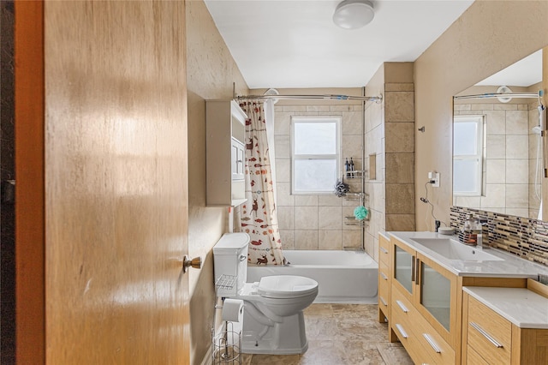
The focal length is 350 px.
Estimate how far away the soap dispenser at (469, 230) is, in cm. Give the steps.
Edge pixels: (470, 214), (470, 245)
True size ≈ 19.7 cm
Size in pixels = 245 - 214 = 31 px
Distance = focal length * true size / size in pixels = 350 * 19.7 / 31 = 222.4 cm
